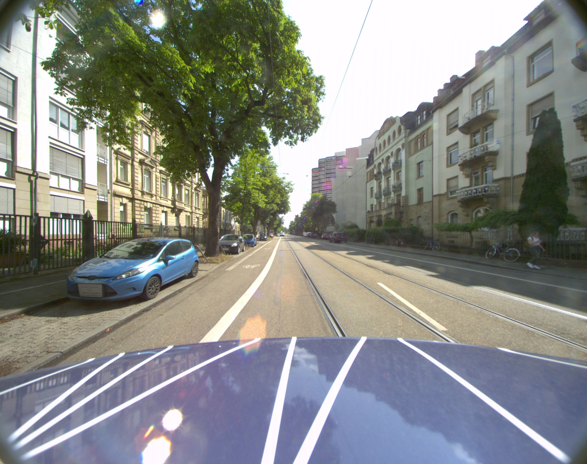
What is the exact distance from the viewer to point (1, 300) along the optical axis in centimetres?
481

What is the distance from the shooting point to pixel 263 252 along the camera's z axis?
1755cm

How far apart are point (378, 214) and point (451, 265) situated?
81.6ft

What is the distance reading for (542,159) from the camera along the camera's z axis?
997 centimetres

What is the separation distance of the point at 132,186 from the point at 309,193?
195 ft

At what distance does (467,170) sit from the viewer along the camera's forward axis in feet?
63.7

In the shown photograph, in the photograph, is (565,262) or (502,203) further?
(502,203)

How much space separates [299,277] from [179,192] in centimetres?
2672

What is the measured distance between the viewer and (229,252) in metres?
14.8

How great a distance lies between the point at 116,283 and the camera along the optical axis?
14.7ft

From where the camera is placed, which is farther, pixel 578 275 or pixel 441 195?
pixel 441 195

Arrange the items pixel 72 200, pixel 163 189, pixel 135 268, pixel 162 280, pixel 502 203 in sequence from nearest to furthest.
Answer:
pixel 135 268
pixel 162 280
pixel 72 200
pixel 502 203
pixel 163 189

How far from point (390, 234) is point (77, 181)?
2819 centimetres

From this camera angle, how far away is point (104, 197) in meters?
16.2

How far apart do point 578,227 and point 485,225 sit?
12.6 ft

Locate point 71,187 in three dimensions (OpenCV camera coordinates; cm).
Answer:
(-1501, -318, 1389)

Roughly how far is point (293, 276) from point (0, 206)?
49.7 feet

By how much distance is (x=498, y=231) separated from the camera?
16840 millimetres

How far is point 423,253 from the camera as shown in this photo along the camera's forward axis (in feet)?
49.9

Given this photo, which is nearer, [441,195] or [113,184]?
[113,184]

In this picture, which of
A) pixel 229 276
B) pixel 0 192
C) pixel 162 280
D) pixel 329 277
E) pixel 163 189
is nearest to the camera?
pixel 162 280

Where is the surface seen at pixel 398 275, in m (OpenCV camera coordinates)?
(3.96, 1.57, 7.84)

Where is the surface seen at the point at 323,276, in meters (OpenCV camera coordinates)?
(1.08, 1.59, 7.70)
